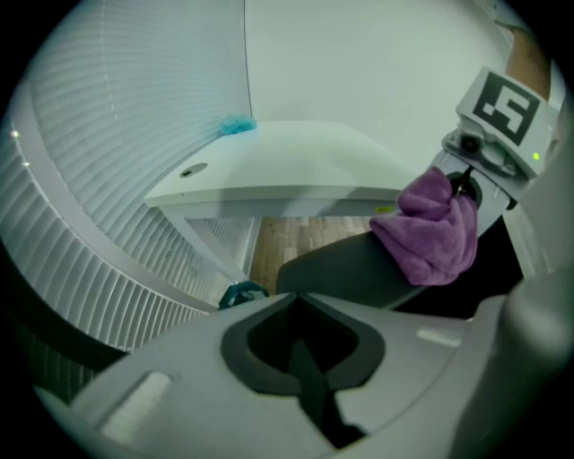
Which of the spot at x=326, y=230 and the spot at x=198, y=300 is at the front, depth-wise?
spot at x=198, y=300

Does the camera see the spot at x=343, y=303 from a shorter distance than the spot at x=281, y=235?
yes

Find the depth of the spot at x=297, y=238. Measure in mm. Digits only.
1024

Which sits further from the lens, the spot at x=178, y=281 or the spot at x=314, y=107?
spot at x=314, y=107

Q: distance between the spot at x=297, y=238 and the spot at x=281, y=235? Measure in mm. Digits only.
131

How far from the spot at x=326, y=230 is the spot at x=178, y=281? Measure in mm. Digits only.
985

